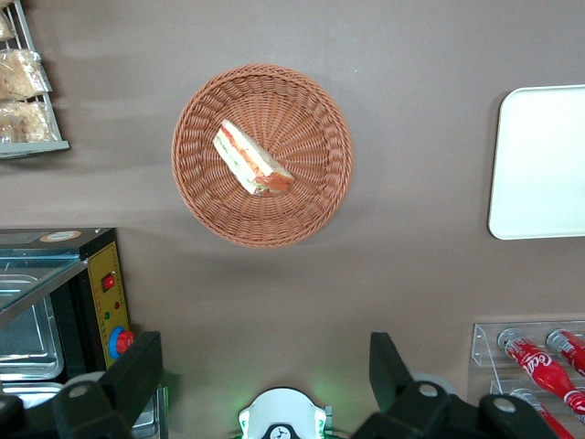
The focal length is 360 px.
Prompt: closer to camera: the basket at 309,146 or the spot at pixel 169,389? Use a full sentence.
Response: Comparing the basket at 309,146 and the spot at pixel 169,389, the smaller distance from the camera belongs to the basket at 309,146.

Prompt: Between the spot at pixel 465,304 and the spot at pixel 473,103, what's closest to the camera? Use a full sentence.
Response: Of the spot at pixel 465,304 and the spot at pixel 473,103, the one in front from the camera's view is the spot at pixel 473,103.

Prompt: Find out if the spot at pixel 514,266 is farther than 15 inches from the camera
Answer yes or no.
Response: yes

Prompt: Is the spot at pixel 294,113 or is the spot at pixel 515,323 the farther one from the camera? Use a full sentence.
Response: Comparing the spot at pixel 515,323 and the spot at pixel 294,113, the more distant object is the spot at pixel 515,323.

